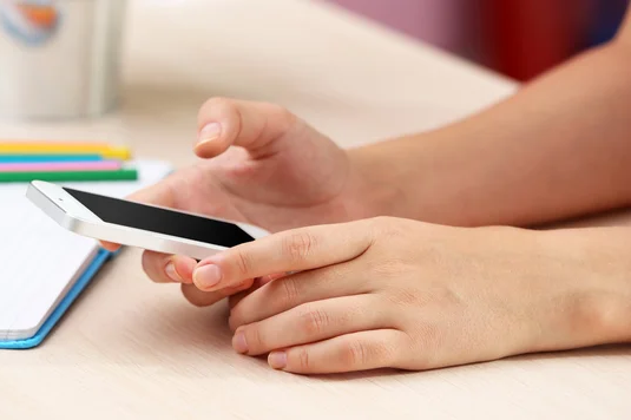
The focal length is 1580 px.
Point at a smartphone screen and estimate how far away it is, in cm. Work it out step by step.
Position in the image: (160, 221)
Edges: (64, 188), (252, 240)
Span in pixels = √((252 - 64)² + (240 - 188)²) = 195 px
Real span ≈ 8.6 cm
Distance = focal length × real span / span in pixels = 1580 × 8.6 / 195 = 69.7 cm
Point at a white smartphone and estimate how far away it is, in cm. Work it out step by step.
Position in the image: (139, 223)
Edges: (28, 197), (264, 235)
Span in pixels = √((264 - 28)² + (235 - 197)²) = 239 px
Real span ≈ 10.2 cm
Distance = focal length × real span / span in pixels = 1580 × 10.2 / 239 = 67.4 cm
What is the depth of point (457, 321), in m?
0.682
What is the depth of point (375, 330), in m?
0.673
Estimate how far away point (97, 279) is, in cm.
75.9
